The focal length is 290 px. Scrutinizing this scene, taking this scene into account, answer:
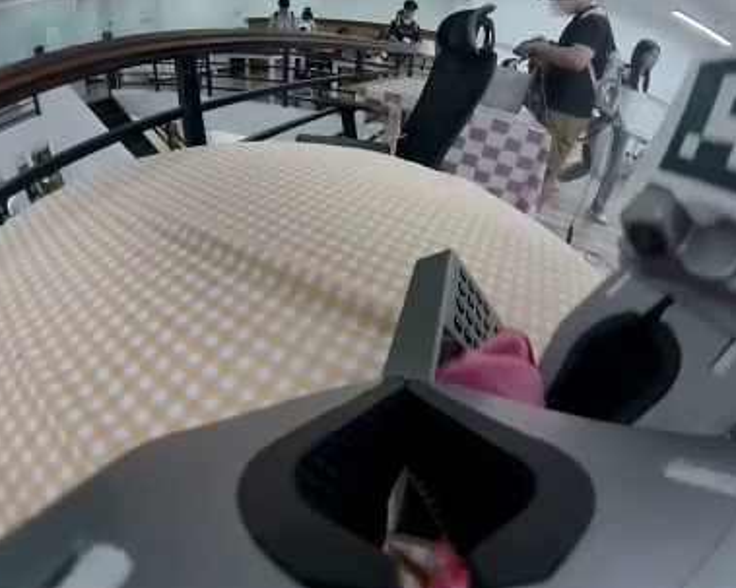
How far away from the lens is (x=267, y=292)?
0.292m

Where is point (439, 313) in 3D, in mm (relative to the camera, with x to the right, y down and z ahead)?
(35, 10, 142)

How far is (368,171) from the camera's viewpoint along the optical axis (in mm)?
477

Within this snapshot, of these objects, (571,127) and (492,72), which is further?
(571,127)

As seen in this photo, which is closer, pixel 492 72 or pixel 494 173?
pixel 492 72

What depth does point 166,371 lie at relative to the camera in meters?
0.226

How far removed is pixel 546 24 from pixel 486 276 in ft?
22.927

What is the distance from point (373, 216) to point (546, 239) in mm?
269

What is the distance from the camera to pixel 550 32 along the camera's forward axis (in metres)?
3.611

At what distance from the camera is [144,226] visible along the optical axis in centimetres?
33.8

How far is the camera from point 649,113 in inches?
122.58

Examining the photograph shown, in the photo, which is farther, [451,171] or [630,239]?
[451,171]

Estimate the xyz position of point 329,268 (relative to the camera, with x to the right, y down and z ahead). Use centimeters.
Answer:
(-4.3, -2.7, 32.1)

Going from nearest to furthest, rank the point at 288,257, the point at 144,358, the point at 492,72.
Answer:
the point at 144,358, the point at 288,257, the point at 492,72

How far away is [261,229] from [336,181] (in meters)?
0.165

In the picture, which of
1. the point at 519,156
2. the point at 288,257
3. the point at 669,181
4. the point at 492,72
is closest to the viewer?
the point at 669,181

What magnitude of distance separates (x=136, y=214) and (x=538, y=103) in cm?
189.9

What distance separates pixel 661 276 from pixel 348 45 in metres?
1.835

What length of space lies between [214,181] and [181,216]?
0.325ft

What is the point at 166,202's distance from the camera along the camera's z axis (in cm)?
37.4

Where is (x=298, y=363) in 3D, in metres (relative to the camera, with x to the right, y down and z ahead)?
(-0.058, 0.059, 0.247)

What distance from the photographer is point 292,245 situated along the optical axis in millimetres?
339

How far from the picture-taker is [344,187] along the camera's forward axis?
440 mm
